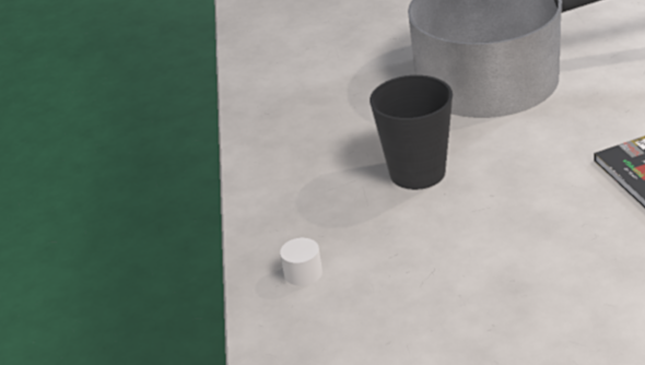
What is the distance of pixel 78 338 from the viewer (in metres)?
2.340

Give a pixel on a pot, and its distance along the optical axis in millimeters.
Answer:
(508, 15), 1415 millimeters

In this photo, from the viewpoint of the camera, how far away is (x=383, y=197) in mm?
1222

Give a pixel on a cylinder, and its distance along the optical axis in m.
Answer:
(301,261), 1.108 m

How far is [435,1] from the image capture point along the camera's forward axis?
139.4cm

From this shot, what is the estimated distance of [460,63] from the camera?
4.205 ft

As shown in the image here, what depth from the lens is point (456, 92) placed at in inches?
51.50

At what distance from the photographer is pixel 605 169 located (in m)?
1.213

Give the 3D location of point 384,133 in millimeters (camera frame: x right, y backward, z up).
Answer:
(62, -1190, 49)

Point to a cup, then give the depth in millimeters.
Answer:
(418, 137), 1175 millimeters

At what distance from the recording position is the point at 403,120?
1.161 metres

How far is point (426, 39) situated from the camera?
50.95 inches

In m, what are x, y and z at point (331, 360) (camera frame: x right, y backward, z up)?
(0.008, -1.039, -0.155)

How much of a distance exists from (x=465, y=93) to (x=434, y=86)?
0.095 m
